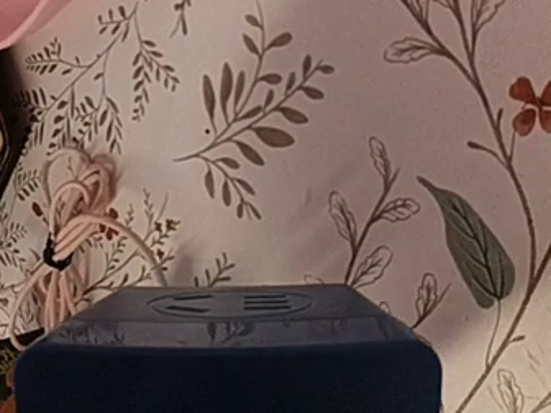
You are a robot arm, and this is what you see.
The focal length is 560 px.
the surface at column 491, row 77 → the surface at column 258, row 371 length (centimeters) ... 8.5
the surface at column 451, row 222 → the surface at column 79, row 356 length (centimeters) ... 9.2
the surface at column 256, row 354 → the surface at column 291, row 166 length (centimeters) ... 9.1
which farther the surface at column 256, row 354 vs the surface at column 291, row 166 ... surface at column 291, row 166
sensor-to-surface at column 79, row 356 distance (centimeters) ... 7.1
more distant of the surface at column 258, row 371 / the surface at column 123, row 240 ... surface at column 123, row 240
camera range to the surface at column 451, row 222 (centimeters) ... 13.0
